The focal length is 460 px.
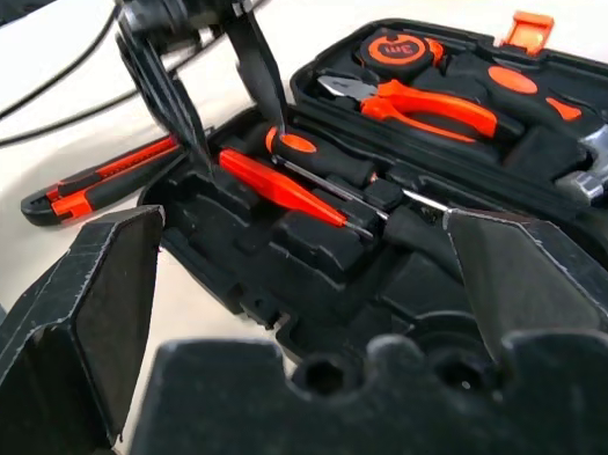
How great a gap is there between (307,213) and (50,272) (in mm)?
206

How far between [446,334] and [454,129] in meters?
0.14

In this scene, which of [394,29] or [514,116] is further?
[394,29]

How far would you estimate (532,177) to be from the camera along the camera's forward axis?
258 millimetres

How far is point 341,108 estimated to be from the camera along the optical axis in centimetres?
31.0

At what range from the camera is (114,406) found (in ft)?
0.22

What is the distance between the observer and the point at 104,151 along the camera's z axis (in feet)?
1.18

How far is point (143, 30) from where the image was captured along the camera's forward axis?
21.8 centimetres

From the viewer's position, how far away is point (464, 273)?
97 mm

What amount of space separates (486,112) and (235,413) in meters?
0.29

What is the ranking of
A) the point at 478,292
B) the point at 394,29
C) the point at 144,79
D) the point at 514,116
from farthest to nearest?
the point at 394,29 → the point at 514,116 → the point at 144,79 → the point at 478,292

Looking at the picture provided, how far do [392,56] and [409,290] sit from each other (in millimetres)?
203

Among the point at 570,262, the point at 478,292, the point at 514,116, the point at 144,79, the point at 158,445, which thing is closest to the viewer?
the point at 158,445

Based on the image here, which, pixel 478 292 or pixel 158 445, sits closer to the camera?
pixel 158 445

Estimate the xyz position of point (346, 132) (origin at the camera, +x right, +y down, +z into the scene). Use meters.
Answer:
(0.028, -0.062, 0.298)

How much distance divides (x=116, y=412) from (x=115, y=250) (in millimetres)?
24

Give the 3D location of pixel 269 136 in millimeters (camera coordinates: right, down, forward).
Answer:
(-24, -63, 314)

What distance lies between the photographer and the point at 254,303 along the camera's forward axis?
0.23m

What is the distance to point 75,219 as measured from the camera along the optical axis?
0.31 metres

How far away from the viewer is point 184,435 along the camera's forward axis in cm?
4.3

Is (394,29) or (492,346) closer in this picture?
(492,346)

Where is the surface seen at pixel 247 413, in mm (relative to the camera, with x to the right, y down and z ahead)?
(-5, 18, 45)

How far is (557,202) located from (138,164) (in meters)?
0.27
